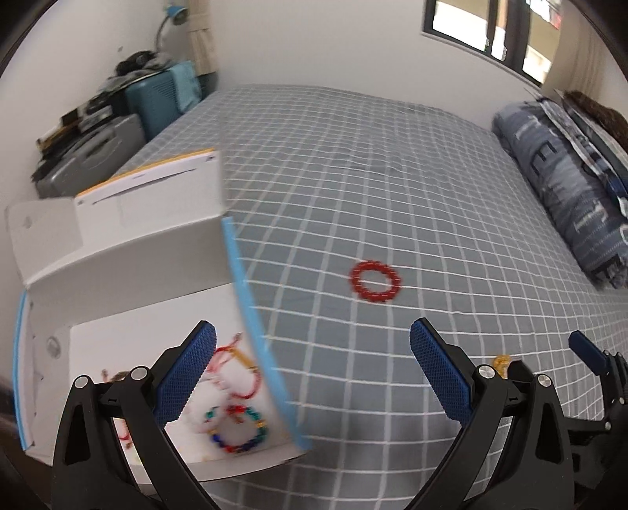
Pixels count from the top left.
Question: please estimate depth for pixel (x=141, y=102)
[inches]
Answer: 23.6

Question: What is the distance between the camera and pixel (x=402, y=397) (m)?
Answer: 0.237

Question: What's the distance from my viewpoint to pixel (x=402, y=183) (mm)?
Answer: 544

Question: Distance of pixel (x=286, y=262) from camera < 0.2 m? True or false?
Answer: False.

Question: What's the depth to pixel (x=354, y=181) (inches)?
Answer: 20.7

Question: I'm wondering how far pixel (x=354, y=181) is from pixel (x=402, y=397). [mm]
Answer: 445

